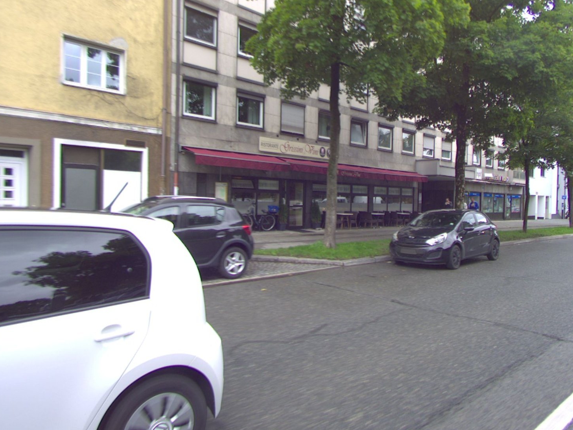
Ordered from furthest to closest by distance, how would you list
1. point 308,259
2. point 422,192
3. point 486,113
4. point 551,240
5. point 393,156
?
point 422,192 → point 393,156 → point 551,240 → point 486,113 → point 308,259

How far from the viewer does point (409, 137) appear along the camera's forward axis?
24109 mm

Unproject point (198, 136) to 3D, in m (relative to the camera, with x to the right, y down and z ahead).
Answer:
(-3.24, -2.80, 14.55)

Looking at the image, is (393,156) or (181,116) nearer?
(181,116)

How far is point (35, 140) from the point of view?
446 inches

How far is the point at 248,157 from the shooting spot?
15.1 meters

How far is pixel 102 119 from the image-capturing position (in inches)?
489

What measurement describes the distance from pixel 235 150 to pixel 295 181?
339 centimetres

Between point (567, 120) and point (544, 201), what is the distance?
2630 cm

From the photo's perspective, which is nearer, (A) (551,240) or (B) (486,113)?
(B) (486,113)

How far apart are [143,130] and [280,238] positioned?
582cm

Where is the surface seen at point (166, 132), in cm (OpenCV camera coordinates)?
(-418, -277, 1377)

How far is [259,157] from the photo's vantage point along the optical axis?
1560cm

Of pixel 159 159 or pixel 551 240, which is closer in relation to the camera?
pixel 159 159

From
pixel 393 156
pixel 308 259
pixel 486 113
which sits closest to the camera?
pixel 308 259

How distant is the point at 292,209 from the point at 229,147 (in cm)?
480

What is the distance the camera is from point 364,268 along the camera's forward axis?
9.40m

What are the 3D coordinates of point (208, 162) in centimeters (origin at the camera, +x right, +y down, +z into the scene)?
(-266, -172, 1341)

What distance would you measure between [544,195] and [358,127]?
98.3 feet

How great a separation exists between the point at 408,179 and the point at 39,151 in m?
17.2

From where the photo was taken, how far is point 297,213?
1866cm

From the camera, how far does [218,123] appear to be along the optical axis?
15027 mm

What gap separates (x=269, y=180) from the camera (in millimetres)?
16921
